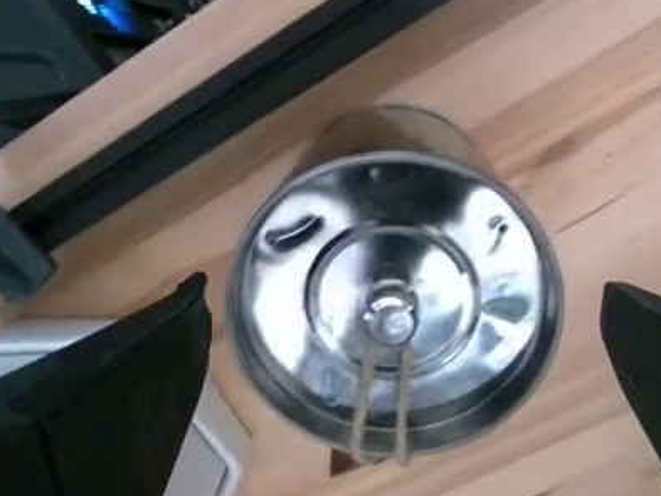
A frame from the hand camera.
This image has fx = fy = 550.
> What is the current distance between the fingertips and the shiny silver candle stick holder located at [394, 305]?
Distance is 0.007 meters.
